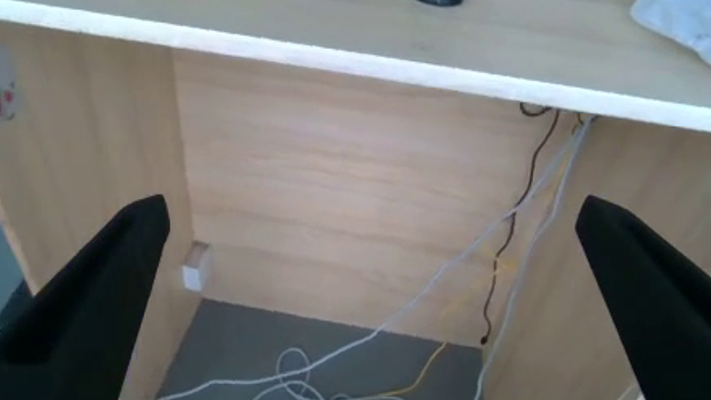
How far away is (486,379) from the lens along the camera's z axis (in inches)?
46.60

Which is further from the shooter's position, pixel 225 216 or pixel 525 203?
pixel 225 216

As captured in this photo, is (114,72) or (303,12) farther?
(114,72)

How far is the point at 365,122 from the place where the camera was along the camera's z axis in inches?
37.62

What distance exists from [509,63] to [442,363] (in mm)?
972

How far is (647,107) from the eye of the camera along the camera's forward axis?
0.392m

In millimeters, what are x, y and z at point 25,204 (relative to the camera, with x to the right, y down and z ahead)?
(-393, 6, 614)

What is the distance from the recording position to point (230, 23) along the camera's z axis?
0.417 meters

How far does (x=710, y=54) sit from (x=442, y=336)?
3.118 feet

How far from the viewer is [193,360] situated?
1206 mm

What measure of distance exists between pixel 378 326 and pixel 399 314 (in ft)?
0.241

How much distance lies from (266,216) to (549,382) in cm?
63.1

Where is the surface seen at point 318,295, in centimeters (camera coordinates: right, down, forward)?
(-9.0, 23.1, 126.2)

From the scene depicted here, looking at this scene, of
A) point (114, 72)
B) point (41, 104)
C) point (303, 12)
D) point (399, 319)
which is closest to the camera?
point (303, 12)

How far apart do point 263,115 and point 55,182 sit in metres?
0.395

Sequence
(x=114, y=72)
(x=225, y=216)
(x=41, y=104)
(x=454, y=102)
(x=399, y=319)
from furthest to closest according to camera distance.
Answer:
(x=399, y=319), (x=225, y=216), (x=454, y=102), (x=114, y=72), (x=41, y=104)

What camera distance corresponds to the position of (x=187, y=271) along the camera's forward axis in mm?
1144

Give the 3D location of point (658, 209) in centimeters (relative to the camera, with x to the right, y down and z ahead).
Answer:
(36.7, 1.3, 65.1)

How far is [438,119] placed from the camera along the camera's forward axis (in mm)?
935

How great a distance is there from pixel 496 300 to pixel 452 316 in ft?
0.400

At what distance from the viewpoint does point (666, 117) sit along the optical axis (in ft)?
1.298

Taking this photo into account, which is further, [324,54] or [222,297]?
[222,297]

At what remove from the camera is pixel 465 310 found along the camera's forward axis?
1213 mm
